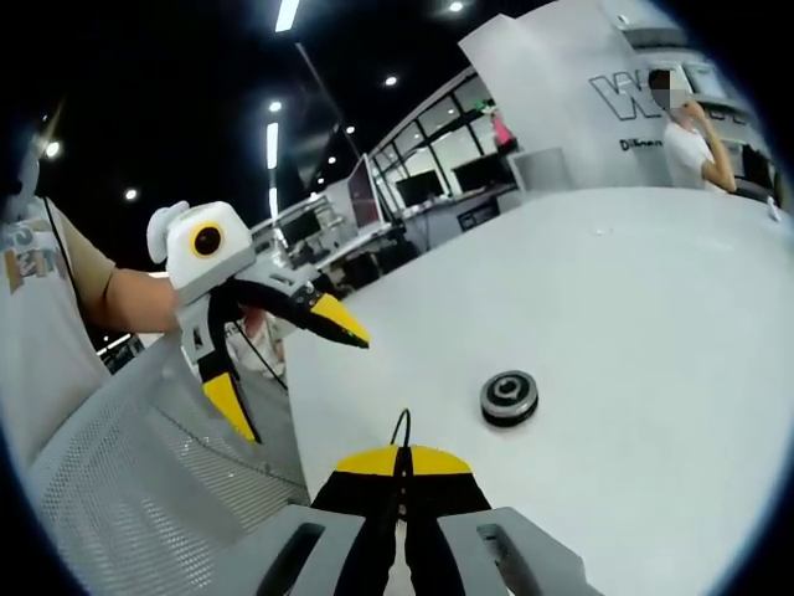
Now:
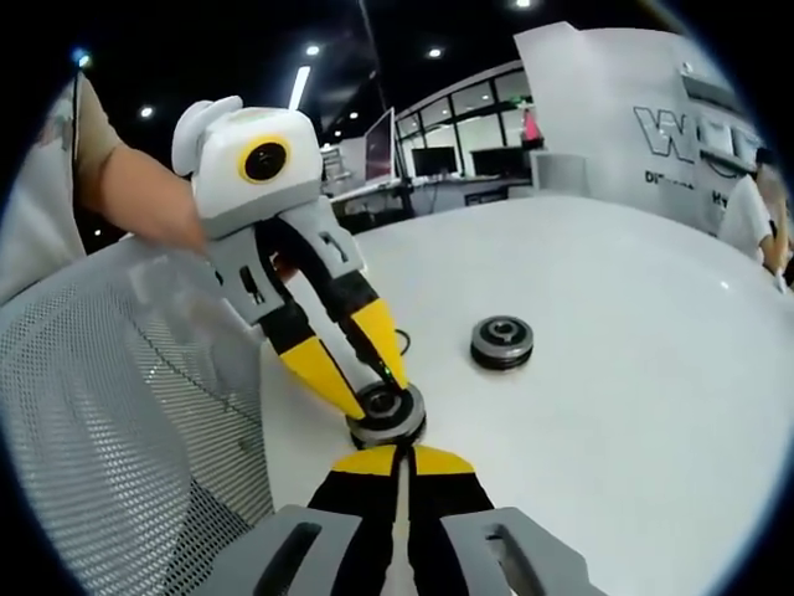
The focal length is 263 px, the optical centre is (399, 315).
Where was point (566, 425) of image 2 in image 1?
[574, 466]
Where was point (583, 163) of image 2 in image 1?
[560, 152]
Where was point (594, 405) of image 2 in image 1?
[601, 440]
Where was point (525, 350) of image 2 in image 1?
[532, 402]
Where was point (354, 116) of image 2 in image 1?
[332, 160]
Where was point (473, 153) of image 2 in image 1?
[454, 170]
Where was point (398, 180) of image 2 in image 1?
[389, 225]
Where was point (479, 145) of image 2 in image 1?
[458, 161]
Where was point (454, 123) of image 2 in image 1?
[429, 144]
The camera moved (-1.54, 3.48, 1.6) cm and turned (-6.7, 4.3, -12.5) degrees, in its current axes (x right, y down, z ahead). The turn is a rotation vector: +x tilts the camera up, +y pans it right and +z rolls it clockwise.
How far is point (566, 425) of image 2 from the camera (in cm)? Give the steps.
In image 1: (574, 466)
Lens distortion: too large to triangulate
Estimated depth ≈ 11.0 cm
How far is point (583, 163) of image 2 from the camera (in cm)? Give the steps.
In image 1: (560, 152)
Lens distortion: too large to triangulate
Estimated depth ≈ 116.5 cm
